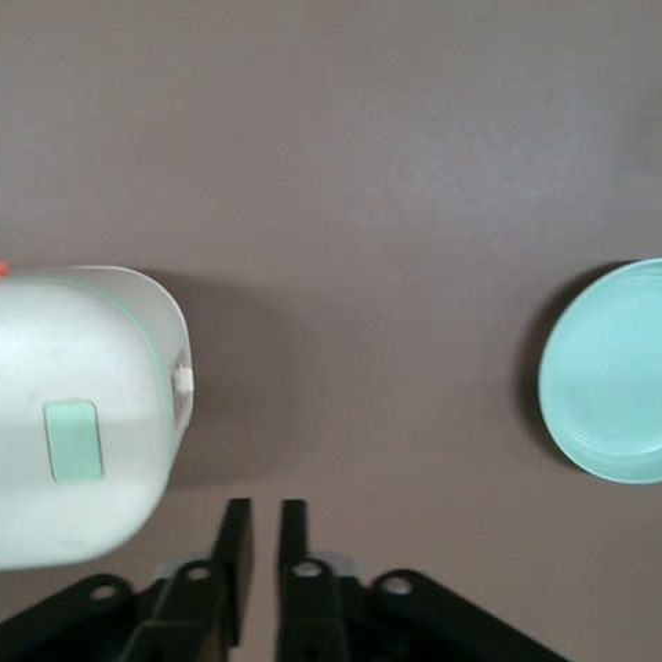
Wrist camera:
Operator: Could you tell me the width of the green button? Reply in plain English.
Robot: About 2.5cm across.
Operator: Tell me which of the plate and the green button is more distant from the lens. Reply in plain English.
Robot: The plate, I'd say.
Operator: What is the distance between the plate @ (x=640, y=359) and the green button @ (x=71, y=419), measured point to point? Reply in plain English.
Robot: Straight line: 45.6cm.
